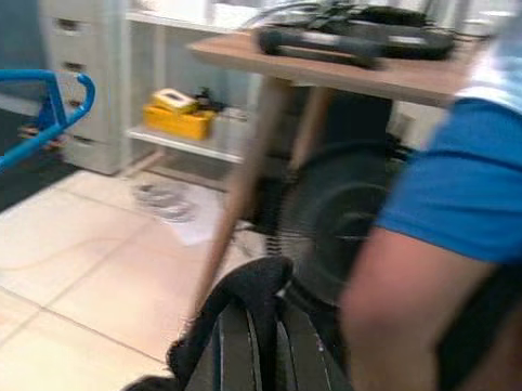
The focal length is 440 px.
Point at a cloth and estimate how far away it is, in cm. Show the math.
Position in the image: (475, 195)
Edge pixels: (448, 249), (521, 116)
Size in the image = sqrt((521 - 448)^2 + (249 - 116)^2) = 152 px
Actual size: about 14.6 cm
Depth = focal length * actual size / size in the image = 440 * 14.6 / 152 = 42.3 cm
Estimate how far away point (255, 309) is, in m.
0.090
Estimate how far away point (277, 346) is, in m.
0.085
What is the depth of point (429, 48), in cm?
76.9
